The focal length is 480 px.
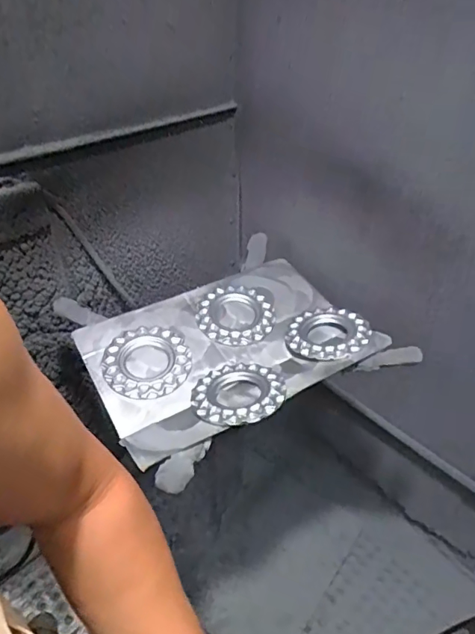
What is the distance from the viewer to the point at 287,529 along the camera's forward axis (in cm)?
146.2

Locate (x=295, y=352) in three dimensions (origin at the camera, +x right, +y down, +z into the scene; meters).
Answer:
(0.116, 0.071, 0.959)

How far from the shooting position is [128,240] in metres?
1.25

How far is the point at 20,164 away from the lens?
961 mm

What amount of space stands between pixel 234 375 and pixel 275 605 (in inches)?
30.15

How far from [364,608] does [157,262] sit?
3.610 feet

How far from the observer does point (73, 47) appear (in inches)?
36.69

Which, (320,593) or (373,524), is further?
(373,524)

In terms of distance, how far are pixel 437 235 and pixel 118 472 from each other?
0.96m

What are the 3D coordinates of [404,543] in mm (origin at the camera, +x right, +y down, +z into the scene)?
(495, 672, 1423)

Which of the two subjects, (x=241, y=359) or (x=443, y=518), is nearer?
(x=241, y=359)

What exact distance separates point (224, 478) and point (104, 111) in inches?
42.92

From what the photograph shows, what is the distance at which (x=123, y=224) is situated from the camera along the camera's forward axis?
1228mm

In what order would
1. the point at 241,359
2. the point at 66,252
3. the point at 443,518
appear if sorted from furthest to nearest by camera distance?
1. the point at 443,518
2. the point at 66,252
3. the point at 241,359

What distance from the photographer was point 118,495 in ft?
1.34

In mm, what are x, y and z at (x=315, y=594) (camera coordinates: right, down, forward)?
(217, 769, 1334)

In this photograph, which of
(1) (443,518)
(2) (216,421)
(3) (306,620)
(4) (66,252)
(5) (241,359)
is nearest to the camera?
(2) (216,421)

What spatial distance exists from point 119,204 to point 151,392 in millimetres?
547

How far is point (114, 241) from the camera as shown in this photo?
121.3 centimetres

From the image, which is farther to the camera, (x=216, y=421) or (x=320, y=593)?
(x=320, y=593)

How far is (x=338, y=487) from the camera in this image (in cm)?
156.7

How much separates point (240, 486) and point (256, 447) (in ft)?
0.50

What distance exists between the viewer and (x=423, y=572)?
1.35 meters
